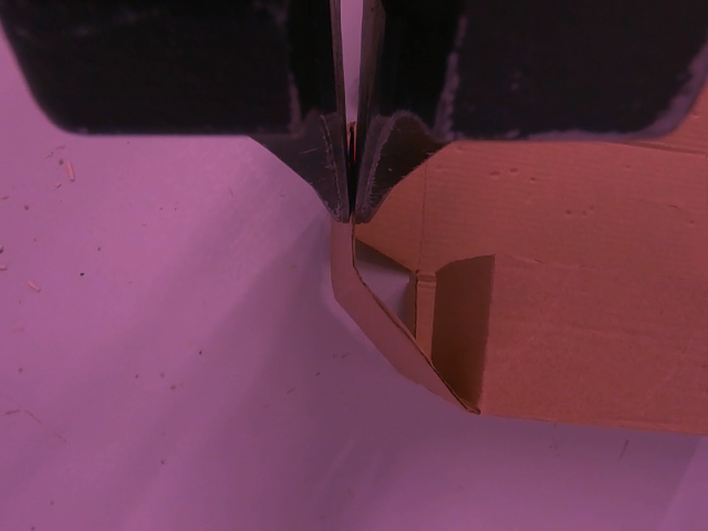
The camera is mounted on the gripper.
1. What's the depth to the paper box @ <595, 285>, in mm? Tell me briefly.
About 135 millimeters.
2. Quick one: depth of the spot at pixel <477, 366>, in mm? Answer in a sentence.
It's about 135 millimeters away.
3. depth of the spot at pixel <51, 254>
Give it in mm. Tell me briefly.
209 millimeters from the camera.
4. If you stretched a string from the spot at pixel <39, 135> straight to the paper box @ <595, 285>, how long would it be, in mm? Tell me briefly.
Looks like 259 millimeters.
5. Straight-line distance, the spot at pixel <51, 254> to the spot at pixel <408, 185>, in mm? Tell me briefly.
Roughly 184 millimeters.
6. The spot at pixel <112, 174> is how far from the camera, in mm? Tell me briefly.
219 millimeters from the camera.
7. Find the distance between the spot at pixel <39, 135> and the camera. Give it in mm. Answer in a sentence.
The depth is 217 millimeters.
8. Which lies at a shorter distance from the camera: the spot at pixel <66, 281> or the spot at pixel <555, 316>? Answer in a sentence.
That would be the spot at pixel <555, 316>.
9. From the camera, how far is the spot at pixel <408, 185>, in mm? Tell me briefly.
Roughly 235 millimeters from the viewpoint.
